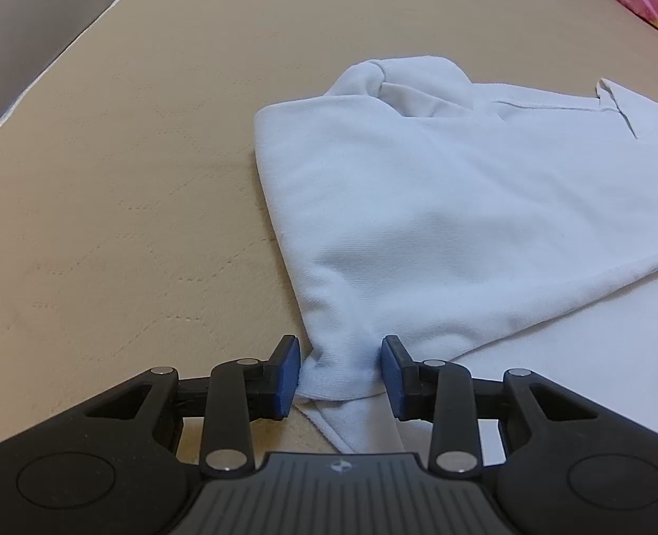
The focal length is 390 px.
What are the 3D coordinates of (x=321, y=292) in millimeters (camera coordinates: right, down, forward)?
(-3, 10, 153)

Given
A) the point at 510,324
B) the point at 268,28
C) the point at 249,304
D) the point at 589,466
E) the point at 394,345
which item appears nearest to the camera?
the point at 589,466

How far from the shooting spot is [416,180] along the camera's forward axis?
17.7 centimetres

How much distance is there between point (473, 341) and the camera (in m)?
0.153

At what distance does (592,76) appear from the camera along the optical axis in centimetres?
34.2

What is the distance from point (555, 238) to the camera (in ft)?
0.589

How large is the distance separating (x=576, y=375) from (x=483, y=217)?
9.0cm

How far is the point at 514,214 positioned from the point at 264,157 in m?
0.128

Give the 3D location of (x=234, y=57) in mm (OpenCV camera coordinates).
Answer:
(-86, -185, 305)

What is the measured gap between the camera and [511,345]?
0.155m

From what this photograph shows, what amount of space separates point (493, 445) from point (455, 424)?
85mm

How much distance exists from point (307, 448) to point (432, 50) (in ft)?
1.149

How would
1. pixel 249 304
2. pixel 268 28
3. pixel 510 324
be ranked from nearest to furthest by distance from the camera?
pixel 510 324 → pixel 249 304 → pixel 268 28

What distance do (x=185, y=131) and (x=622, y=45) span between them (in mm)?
695

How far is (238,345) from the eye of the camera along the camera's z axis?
16.8cm

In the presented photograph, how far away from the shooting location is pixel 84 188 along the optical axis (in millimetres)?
217

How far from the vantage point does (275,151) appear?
0.185m

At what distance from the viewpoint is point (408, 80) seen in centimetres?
21.2

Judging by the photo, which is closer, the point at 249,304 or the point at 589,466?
the point at 589,466

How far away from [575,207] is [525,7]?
0.484 metres

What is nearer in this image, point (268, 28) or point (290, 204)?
point (290, 204)

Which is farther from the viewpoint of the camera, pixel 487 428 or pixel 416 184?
pixel 416 184

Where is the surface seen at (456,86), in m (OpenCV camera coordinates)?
(0.081, -0.115, 0.221)
